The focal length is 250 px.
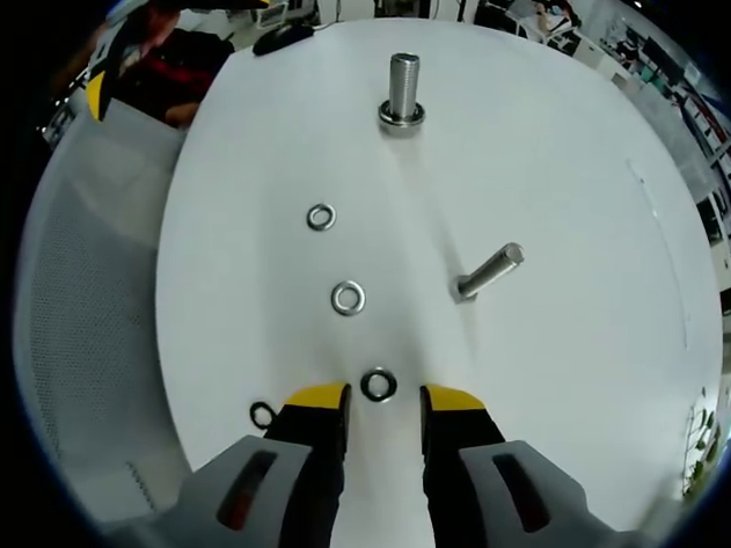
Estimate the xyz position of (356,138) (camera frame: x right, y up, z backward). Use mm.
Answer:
(-8, 105, -171)

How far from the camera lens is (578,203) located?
146 mm

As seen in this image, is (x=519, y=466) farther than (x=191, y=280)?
No

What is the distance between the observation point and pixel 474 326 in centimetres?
12.6

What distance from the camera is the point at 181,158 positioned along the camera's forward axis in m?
0.19

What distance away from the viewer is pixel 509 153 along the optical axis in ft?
0.53

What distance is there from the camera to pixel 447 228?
14.4cm

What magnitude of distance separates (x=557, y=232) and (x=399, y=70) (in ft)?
0.52

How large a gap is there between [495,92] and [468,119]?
0.09 metres

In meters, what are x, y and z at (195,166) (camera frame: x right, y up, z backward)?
(-0.167, 0.106, -0.181)

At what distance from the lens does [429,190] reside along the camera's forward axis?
0.501 ft

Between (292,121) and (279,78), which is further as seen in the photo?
(279,78)

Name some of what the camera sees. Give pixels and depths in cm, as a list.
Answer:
- large bolt (400,90): 13.1 cm
- small bolt (488,274): 9.7 cm

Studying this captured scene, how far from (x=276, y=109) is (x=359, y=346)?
0.23m

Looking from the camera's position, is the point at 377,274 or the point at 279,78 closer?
the point at 377,274

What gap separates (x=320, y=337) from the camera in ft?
0.43

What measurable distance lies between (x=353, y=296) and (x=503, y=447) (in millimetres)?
104

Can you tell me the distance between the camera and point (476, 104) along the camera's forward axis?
0.18 metres
